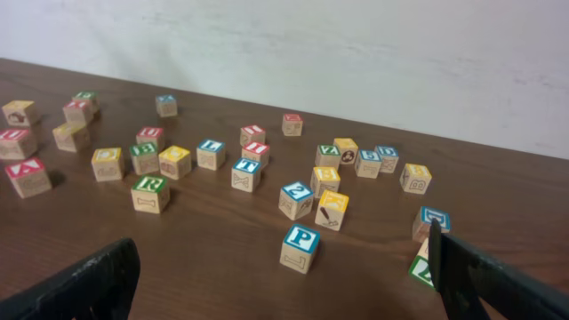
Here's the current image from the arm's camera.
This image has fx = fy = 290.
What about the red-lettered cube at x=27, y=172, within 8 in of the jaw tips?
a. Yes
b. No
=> b.
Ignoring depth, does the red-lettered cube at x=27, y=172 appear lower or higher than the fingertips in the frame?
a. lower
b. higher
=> b.
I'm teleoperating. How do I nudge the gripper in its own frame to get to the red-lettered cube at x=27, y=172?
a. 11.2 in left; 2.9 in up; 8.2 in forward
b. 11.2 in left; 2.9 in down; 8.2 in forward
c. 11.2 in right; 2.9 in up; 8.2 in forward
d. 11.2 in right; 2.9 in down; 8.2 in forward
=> b.
